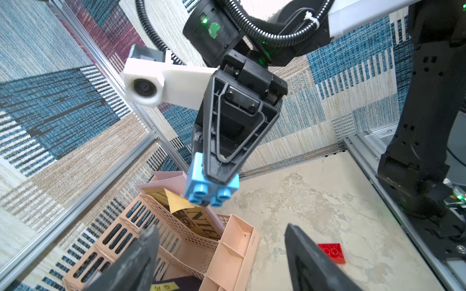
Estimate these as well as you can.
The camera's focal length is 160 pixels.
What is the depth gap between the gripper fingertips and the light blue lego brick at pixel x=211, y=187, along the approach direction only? 1.0 inches
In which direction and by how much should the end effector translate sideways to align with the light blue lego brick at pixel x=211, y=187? 0.4 inches to the left
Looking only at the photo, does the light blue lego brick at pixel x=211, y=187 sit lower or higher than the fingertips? higher
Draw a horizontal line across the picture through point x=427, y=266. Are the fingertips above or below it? above
